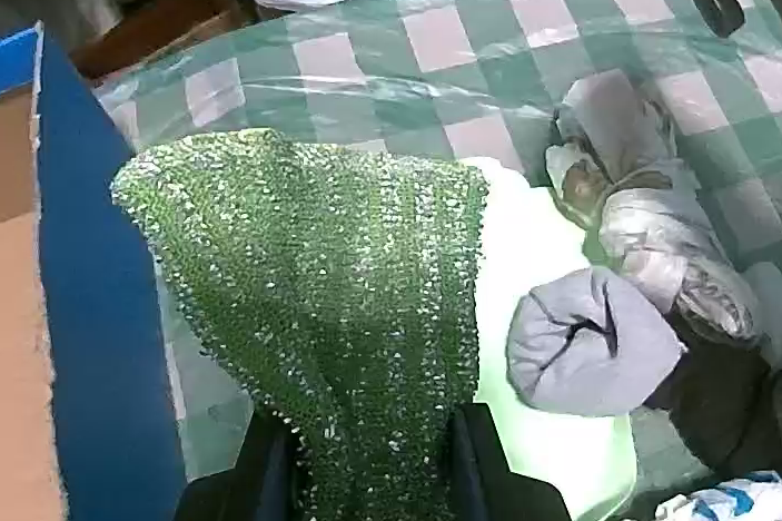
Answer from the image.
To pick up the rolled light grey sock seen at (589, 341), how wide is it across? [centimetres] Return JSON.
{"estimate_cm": 5.9}
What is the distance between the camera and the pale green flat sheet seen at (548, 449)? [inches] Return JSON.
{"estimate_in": 9.7}
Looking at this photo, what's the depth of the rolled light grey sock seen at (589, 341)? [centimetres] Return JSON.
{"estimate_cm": 23.3}
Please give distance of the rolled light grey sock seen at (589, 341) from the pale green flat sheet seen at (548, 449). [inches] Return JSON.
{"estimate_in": 1.8}
